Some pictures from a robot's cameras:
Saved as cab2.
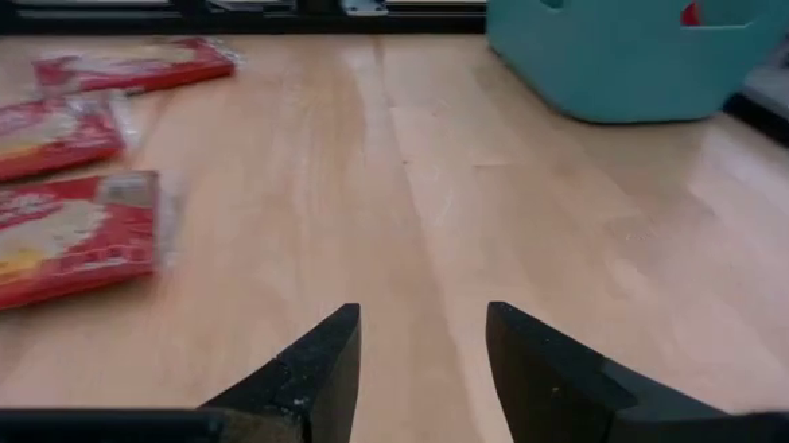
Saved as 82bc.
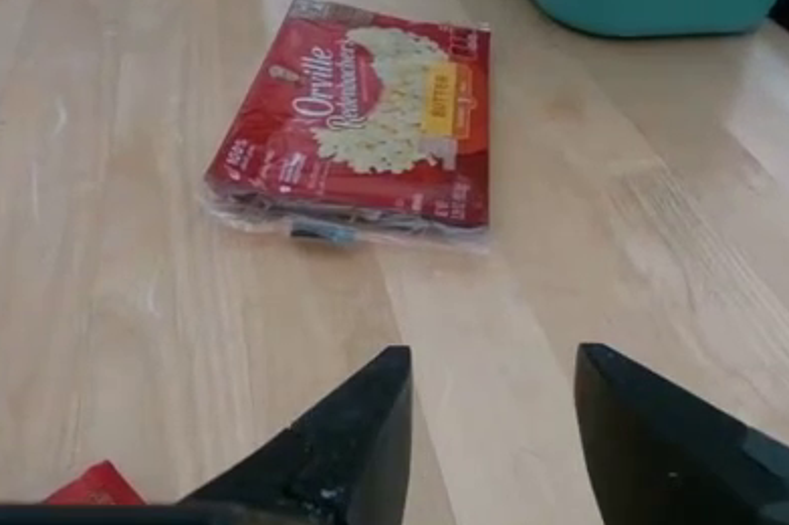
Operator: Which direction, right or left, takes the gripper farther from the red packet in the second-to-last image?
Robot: right
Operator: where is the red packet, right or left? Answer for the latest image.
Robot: left
